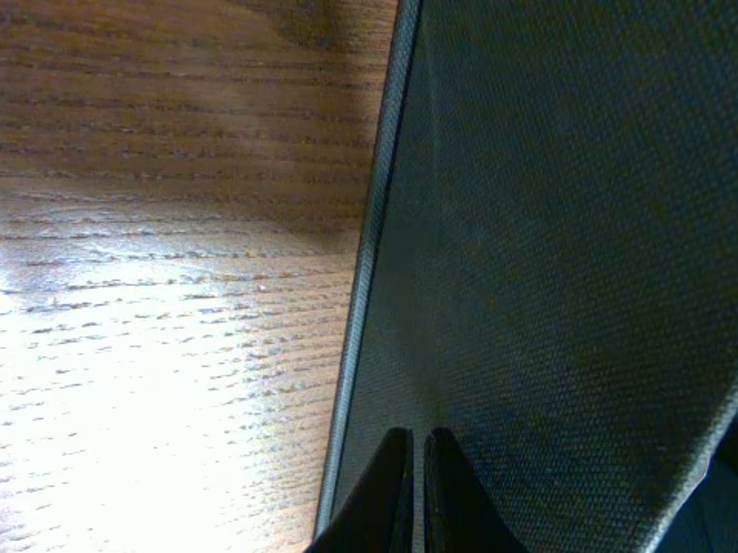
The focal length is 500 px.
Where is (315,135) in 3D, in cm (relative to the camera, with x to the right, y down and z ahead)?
(-1.0, -2.8, 10.2)

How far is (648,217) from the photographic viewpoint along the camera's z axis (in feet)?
0.182

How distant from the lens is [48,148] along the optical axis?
0.085 m

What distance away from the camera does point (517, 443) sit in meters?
0.079

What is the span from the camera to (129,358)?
108mm

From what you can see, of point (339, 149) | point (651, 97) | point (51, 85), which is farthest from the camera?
point (339, 149)

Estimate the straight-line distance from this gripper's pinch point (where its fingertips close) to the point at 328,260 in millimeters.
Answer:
47

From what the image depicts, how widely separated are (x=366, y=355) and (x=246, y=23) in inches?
3.05

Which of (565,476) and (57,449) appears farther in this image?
(57,449)

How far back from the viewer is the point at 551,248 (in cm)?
7.0

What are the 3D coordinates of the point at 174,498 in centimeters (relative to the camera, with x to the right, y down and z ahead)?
(-4.9, 5.6, 13.1)

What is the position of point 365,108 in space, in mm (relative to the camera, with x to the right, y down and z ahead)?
(-1, -35, 104)

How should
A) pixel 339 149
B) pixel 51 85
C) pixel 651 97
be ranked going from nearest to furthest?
1. pixel 651 97
2. pixel 51 85
3. pixel 339 149

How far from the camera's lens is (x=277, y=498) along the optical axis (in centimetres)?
14.8

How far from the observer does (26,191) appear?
8.6cm

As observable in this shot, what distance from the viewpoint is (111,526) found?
126 mm

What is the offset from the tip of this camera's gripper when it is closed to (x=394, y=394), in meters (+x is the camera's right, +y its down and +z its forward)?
(-0.002, -0.007, 0.021)

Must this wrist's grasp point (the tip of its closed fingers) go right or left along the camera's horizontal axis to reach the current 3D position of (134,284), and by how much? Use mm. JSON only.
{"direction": "left", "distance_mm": 53}

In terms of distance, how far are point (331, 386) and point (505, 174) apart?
0.081 m

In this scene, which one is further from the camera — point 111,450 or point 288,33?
point 111,450

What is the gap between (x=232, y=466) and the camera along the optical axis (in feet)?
0.441

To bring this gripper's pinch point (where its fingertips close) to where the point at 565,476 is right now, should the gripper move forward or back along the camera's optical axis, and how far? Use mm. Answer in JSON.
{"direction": "back", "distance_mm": 25}

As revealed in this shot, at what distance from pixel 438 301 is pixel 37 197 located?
7.1 centimetres

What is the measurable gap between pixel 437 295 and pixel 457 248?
0.012 m

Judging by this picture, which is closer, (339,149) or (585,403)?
(585,403)

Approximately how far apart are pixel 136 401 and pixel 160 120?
6.1 cm

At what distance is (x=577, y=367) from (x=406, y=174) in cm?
5.5
